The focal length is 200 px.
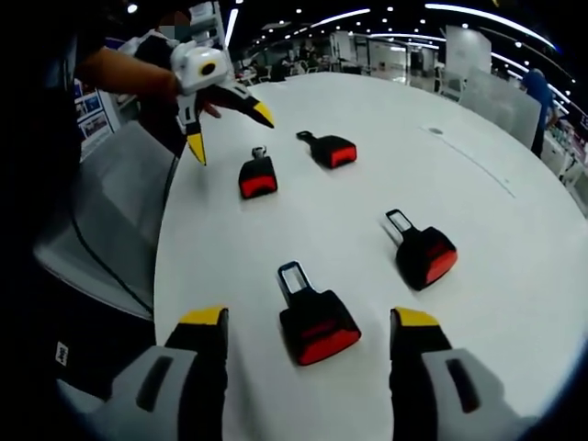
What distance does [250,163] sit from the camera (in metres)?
0.269

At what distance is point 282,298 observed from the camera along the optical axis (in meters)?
0.163

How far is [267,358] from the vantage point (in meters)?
0.129

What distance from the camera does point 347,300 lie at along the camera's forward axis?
153 millimetres

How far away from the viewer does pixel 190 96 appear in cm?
20.9

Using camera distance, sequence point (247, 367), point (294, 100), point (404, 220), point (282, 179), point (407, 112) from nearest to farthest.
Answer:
point (247, 367)
point (404, 220)
point (282, 179)
point (407, 112)
point (294, 100)

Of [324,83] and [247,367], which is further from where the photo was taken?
[324,83]

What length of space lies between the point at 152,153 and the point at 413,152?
580mm

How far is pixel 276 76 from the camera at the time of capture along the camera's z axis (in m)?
1.190

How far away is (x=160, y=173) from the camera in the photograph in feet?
1.203

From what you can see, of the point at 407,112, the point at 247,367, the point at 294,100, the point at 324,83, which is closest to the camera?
the point at 247,367

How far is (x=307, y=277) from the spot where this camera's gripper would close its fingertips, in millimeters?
51

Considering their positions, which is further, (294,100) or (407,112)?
(294,100)

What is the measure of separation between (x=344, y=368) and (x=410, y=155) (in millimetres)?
324

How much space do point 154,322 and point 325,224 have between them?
0.750ft

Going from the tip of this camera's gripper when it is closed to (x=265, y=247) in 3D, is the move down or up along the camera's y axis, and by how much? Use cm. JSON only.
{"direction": "up", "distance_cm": 3.9}

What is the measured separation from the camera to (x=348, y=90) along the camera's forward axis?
669 mm

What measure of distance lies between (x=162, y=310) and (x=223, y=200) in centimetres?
17.2

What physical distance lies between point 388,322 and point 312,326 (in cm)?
6.7

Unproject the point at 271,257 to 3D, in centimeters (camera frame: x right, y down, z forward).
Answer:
(-2.9, 3.2, 19.3)

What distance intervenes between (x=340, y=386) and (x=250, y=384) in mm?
71

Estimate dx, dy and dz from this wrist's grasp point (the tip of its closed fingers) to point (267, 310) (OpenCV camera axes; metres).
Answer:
(-0.032, 0.012, 0.032)

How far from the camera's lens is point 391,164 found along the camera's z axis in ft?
0.880

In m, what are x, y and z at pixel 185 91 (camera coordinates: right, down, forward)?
(-0.168, -0.196, 0.195)

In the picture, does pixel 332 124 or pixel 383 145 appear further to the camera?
pixel 332 124

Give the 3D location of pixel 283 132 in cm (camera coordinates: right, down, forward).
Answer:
(-3.7, -20.6, 39.4)

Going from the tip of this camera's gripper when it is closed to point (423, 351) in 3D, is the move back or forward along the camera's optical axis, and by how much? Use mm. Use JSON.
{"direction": "back", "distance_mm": 70}
